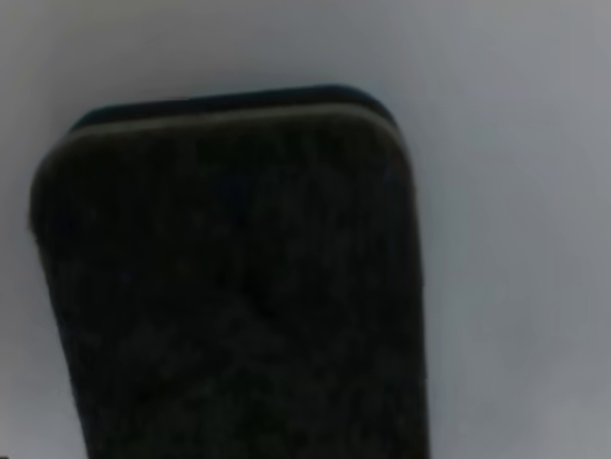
Prompt: how far away is the point at (12, 161) from the point at (118, 38)
Use m.
Response: ~0.024 metres

Prompt: Depth of the point at (346, 86) from the viewer? Use m.
Response: ~0.126 metres

Prompt: Taking depth into account, what's the distance between the point at (81, 408) and the point at (343, 25)? Use m.
Response: ~0.065 metres

Prompt: the depth at the point at (225, 330)? Use m.
Response: ~0.121 metres

Prompt: Estimate the camera's range to the point at (12, 161). Use m.
Response: ~0.129 metres

Prompt: Find the depth of the point at (81, 408). Use m.
Response: ~0.125 metres

